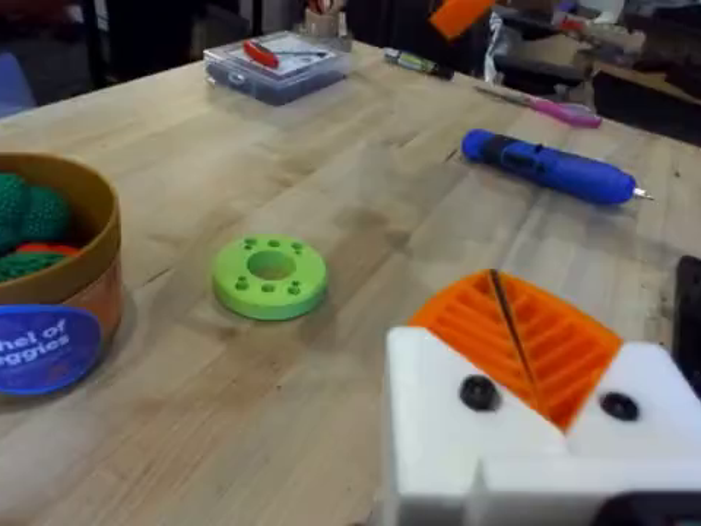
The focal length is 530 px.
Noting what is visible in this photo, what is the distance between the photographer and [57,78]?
2.606 m

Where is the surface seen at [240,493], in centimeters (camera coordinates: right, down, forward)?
(-5.9, 12.4, 28.6)

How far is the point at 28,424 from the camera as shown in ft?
0.992

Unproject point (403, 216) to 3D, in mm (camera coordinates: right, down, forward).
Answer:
(54, -47, 538)

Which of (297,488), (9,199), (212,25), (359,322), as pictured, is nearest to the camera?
(297,488)

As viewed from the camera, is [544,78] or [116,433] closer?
[116,433]

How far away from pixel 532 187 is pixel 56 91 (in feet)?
8.290

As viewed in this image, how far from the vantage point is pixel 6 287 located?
25.3 centimetres

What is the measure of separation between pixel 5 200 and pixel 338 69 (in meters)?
0.592

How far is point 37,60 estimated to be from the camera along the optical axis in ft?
8.972

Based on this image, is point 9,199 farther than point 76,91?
No

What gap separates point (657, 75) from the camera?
4.830 feet

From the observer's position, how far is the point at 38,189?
339mm

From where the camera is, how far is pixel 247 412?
0.328 m

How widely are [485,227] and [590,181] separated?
159 millimetres

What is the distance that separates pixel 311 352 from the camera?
0.374 metres

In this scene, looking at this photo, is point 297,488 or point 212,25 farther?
point 212,25

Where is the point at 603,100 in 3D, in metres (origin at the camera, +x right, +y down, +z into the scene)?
(0.681, -0.437, 1.416)

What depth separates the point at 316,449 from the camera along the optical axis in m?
0.314

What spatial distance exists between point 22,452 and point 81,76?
2808 mm

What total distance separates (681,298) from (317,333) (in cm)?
33.1

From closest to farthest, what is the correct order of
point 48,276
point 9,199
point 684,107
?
1. point 48,276
2. point 9,199
3. point 684,107

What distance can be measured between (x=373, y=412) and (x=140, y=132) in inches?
17.12
